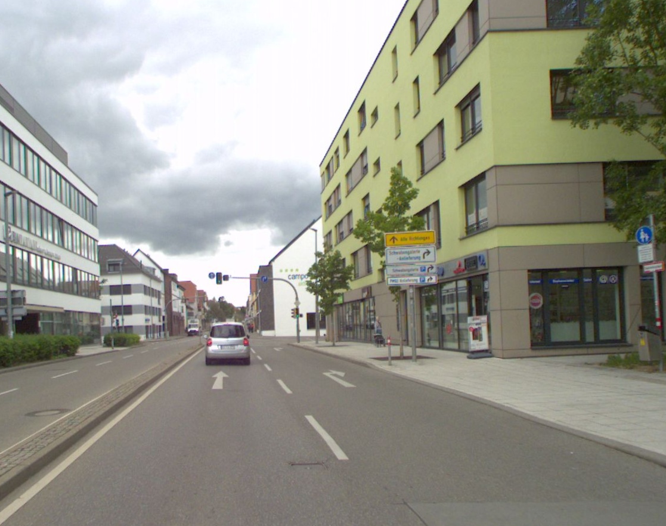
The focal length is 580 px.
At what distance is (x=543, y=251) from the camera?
1998 centimetres

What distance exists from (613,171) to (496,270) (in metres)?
4.11

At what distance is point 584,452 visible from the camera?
7.23 metres

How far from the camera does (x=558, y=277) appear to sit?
23069 millimetres

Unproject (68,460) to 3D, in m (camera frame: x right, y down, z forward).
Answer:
(-2.93, 2.15, 5.81)

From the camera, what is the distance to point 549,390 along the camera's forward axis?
12.7 m

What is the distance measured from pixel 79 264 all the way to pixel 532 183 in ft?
133

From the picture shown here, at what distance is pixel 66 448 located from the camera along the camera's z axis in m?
6.44

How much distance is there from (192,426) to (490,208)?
14718 millimetres

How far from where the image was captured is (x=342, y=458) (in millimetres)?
6422

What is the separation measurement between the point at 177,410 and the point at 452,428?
4.65 m

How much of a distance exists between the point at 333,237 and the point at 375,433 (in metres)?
42.0

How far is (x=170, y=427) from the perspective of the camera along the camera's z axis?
8.15m

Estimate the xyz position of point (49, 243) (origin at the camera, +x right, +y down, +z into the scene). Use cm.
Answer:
(-2148, -154, 4083)

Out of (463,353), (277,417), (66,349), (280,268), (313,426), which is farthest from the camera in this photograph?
(280,268)

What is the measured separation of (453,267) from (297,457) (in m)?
17.6

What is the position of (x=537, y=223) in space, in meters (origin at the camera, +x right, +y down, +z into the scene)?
(6.21, -1.12, 20.14)

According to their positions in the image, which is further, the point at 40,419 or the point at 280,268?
the point at 280,268

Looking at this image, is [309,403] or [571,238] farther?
[571,238]

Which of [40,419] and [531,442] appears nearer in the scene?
[531,442]

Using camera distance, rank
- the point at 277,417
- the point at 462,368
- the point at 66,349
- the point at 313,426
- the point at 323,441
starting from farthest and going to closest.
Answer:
the point at 66,349, the point at 462,368, the point at 277,417, the point at 313,426, the point at 323,441

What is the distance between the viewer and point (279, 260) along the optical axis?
78.7m

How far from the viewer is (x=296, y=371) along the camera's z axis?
1894 cm
